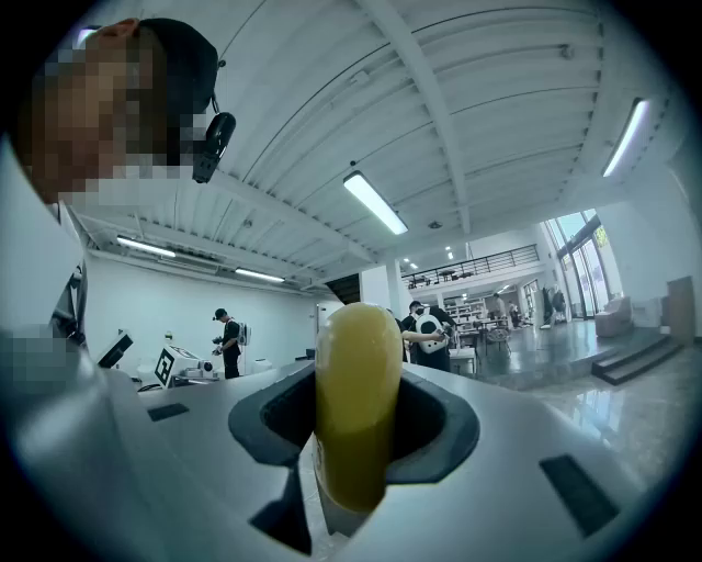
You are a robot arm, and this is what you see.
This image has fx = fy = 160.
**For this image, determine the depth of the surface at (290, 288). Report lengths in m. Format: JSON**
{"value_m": 4.98}

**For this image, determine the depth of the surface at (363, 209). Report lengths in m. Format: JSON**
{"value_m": 2.17}

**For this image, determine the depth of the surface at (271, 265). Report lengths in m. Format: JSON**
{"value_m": 3.41}

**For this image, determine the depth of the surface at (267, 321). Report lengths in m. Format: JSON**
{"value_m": 4.50}

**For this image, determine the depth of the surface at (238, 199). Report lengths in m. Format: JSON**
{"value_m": 1.50}

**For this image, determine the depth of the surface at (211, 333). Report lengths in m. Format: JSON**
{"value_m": 3.24}

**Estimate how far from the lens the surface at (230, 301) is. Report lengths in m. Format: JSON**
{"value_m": 3.78}

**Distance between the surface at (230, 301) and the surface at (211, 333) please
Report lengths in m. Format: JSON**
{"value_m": 0.96}

